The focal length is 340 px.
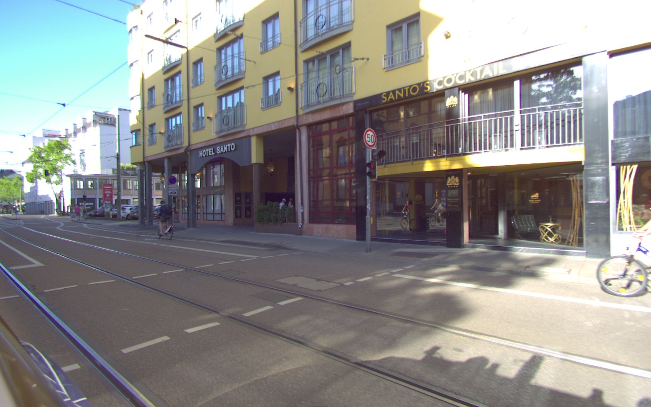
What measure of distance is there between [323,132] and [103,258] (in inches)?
360

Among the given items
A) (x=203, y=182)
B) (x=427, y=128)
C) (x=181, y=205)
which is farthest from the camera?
(x=181, y=205)

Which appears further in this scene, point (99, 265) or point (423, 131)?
point (423, 131)

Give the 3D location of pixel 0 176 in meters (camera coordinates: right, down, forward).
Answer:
(-35.99, -2.83, 38.09)

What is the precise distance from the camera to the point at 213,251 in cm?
1144

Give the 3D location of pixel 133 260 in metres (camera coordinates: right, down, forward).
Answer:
(-5.29, 1.61, 9.57)

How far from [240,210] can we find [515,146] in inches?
731

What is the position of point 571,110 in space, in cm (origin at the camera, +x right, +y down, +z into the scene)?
(654, -232, 882)

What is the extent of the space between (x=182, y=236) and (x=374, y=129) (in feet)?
38.1

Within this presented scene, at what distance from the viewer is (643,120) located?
315 inches

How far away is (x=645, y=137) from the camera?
7727mm

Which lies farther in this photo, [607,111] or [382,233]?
[382,233]

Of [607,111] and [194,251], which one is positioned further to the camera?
[194,251]

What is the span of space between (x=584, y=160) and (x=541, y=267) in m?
3.52

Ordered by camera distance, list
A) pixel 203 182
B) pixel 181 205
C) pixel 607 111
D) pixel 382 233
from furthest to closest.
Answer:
pixel 181 205 > pixel 203 182 > pixel 382 233 > pixel 607 111

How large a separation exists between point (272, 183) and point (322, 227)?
512 inches

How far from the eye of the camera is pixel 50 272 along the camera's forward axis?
780 centimetres

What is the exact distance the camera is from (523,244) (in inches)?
387

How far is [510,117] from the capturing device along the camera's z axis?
32.6 feet

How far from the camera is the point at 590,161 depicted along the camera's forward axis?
8246 millimetres

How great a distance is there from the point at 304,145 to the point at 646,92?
10975 mm

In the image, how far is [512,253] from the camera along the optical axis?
910cm

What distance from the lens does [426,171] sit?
11607 mm
